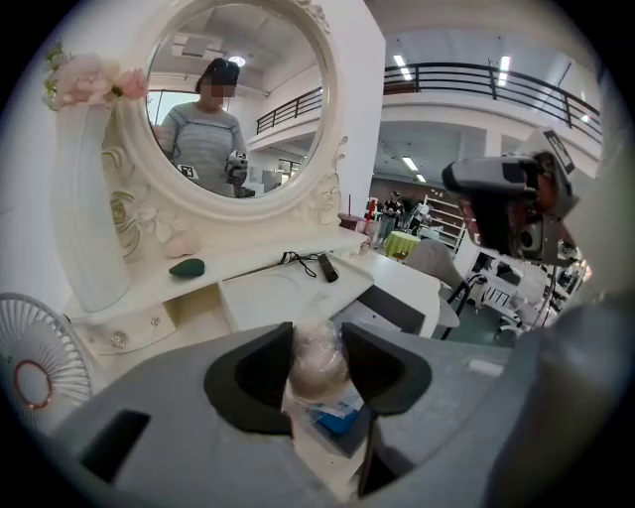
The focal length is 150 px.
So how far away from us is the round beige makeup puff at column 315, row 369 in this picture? 8.9 cm.
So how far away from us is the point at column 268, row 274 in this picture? 25.8 cm.
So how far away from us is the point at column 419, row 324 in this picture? 22.0 cm.
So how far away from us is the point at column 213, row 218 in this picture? 26.6 cm.
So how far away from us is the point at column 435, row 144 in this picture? 257.4 cm.
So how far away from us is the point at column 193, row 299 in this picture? 25.4 cm.
